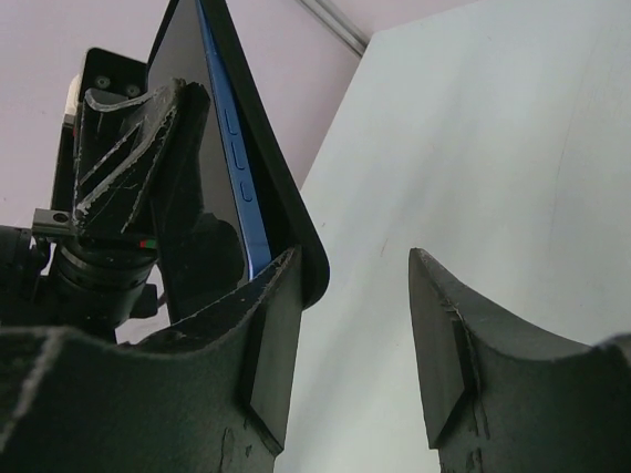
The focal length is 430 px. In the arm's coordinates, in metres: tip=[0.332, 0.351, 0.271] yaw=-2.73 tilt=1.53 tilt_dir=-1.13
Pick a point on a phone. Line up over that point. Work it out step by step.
Phone: at (185, 54)
Spot straight below the gripper: (355, 259)
Offset right in the picture ~ -0.036 m
Offset up in the picture ~ 0.085 m
Picture right, in the arm's axes = (cos(yaw), sin(yaw)) = (cos(-2.73), sin(-2.73)) = (-0.916, -0.400)
Picture up, in the arm's axes = (-sin(yaw), cos(yaw)) = (0.400, -0.916)
Move = offset right * picture right + offset up * picture up = -0.036 * (-0.916, -0.400) + 0.085 * (0.400, -0.916) = (0.067, -0.063) m
Target = tip + move = (0.332, 0.351) + (0.067, -0.063) = (0.399, 0.288) m
Distance to move = sqrt(0.067**2 + (-0.063)**2) = 0.092 m
Lined up before moving (within 0.02 m)? 0.092 >= 0.02, so no
